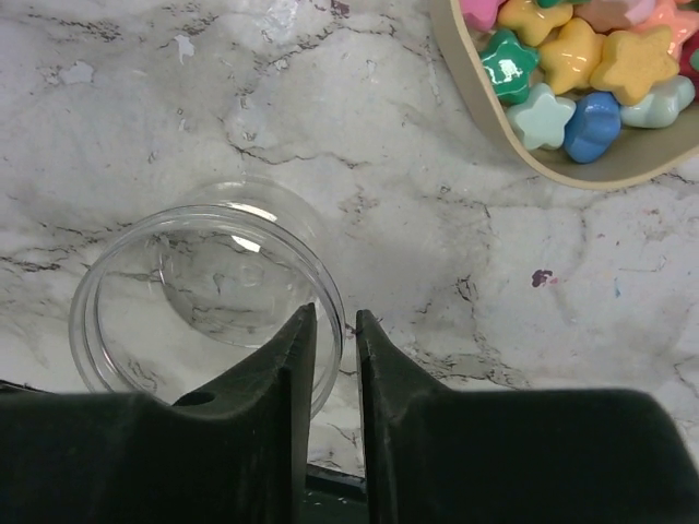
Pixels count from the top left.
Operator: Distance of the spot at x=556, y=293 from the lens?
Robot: Approximately 19 centimetres.
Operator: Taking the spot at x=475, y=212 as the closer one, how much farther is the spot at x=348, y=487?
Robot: 6 centimetres behind.
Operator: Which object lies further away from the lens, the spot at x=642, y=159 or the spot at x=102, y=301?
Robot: The spot at x=102, y=301 is the farther one.
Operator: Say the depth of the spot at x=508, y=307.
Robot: Somewhere near 20 centimetres.
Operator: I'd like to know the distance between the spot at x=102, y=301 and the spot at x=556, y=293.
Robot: Around 21 centimetres.
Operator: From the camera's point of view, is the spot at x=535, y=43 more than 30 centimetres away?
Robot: No
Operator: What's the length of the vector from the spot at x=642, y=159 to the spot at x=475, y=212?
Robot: 6 centimetres or so.
